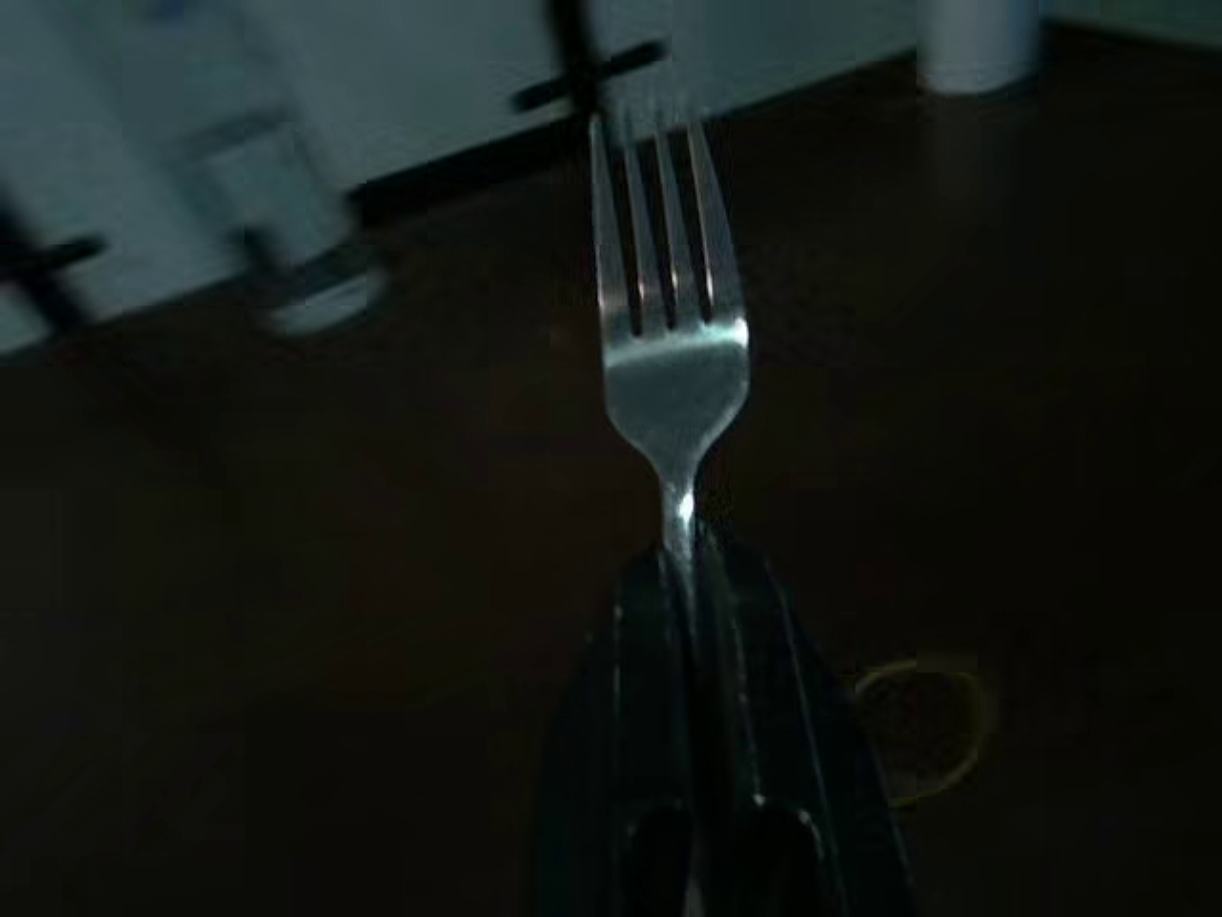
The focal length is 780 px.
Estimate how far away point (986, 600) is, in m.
0.23
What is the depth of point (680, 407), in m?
0.12
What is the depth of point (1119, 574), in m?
0.23
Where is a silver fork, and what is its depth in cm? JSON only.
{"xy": [676, 377], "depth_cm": 11.7}
